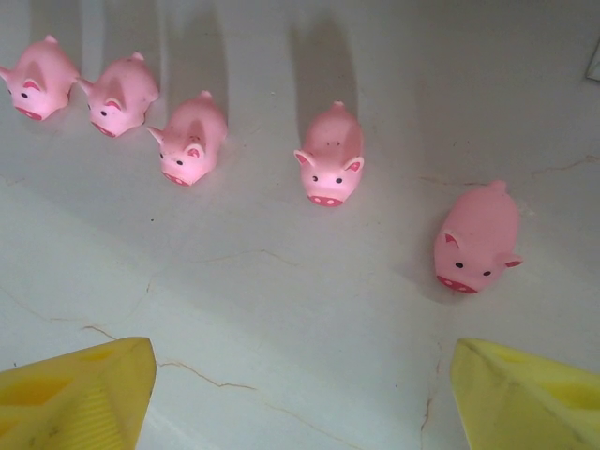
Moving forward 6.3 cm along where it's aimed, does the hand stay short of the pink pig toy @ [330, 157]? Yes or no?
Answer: yes
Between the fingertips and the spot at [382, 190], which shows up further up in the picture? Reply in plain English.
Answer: In the picture, the spot at [382, 190] appears further up.
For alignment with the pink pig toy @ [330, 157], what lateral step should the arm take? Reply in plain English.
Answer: The left-right offset of the pink pig toy @ [330, 157] with respect to the end effector is 1.3 cm to the right.
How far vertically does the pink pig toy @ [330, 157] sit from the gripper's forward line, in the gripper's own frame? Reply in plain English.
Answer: The up/down move of the end effector in its own frame that lines it up with the pink pig toy @ [330, 157] is 2.3 cm up.
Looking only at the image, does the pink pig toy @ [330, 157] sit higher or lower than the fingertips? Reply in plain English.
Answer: In the image, the pink pig toy @ [330, 157] appears higher than the fingertips.
